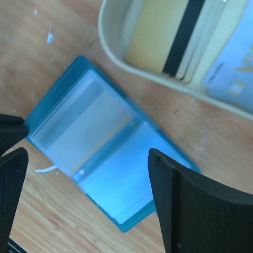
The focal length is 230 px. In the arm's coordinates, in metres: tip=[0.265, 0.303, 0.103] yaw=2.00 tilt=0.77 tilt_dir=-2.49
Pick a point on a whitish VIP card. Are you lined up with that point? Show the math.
Whitish VIP card: at (249, 58)
Going straight down, the gripper lands at: (105, 137)
Offset right in the image ≈ 0.119 m
Offset up in the image ≈ 0.071 m
Image right, in the arm's axes = (cos(yaw), sin(yaw)) = (cos(2.00), sin(2.00)) = (-0.416, 0.909)
Image up, in the arm's axes = (-sin(yaw), cos(yaw)) = (-0.909, -0.416)
Move = offset right × image right + offset up × image up = 0.119 × (-0.416, 0.909) + 0.071 × (-0.909, -0.416) = (-0.114, 0.079) m
New position = tip + move = (0.265, 0.303) + (-0.114, 0.079) = (0.151, 0.382) m
Distance to move = √((-0.114)² + 0.079²) = 0.139 m
Lined up (within 0.02 m)? 0.139 ≥ 0.02, so no
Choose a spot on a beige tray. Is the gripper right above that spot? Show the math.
Beige tray: at (103, 26)
Going straight down, the gripper lands at: (105, 137)
Offset right in the image ≈ 0.003 m
Offset up in the image ≈ 0.092 m
Image right, in the arm's axes = (cos(yaw), sin(yaw)) = (cos(2.00), sin(2.00)) = (-0.416, 0.909)
Image up, in the arm's axes = (-sin(yaw), cos(yaw)) = (-0.909, -0.416)
Move = offset right × image right + offset up × image up = 0.003 × (-0.416, 0.909) + 0.092 × (-0.909, -0.416) = (-0.085, -0.036) m
New position = tip + move = (0.265, 0.303) + (-0.085, -0.036) = (0.180, 0.267) m
Distance to move = √((-0.085)² + (-0.036)²) = 0.092 m
Lined up (within 0.02 m)? 0.092 ≥ 0.02, so no
